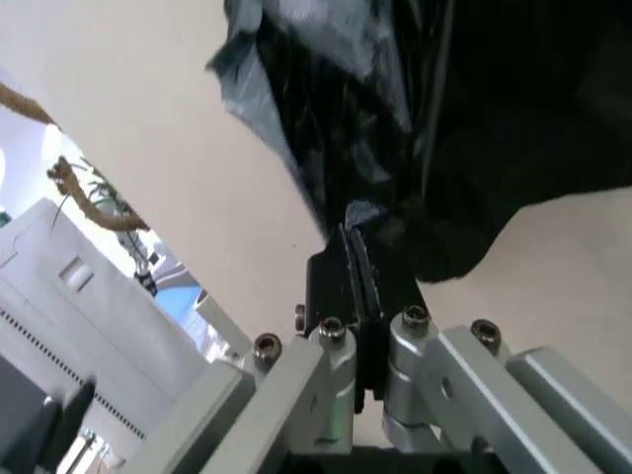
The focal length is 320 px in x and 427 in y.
depth reading for point (115, 349) - 107.7 cm.
depth reading for point (511, 160) - 28.8 cm.
depth reading for point (169, 380) - 116.9 cm.
depth reading for point (268, 249) - 56.5 cm.
depth reading for point (77, 73) - 52.7 cm.
